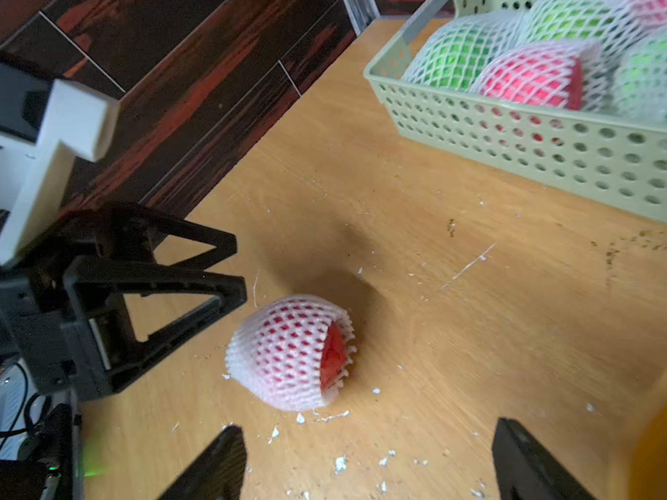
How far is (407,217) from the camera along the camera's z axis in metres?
0.319

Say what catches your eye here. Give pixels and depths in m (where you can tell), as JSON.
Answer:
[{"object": "foam net", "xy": [285, 349]}, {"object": "red apple", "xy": [334, 356], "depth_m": 0.234}]

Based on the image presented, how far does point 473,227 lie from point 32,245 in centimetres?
28.9

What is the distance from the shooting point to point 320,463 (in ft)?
0.801

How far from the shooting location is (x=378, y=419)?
0.777ft

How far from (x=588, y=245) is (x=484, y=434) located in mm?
145

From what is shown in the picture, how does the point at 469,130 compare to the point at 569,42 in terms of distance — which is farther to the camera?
the point at 469,130

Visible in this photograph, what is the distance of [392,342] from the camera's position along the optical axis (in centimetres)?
26.1

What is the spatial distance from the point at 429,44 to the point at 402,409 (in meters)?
0.318

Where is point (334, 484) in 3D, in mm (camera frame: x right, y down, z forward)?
(2, 157, 231)

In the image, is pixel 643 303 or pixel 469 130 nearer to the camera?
pixel 643 303

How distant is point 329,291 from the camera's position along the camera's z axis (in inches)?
12.84

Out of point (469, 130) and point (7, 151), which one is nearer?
point (7, 151)

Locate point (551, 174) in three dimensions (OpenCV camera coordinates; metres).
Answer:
(0.173, -0.055, 0.241)

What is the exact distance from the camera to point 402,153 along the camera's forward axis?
37.3 centimetres

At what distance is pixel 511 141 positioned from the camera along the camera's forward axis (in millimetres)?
246

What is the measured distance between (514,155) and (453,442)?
21.0cm

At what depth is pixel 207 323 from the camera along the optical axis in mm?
192
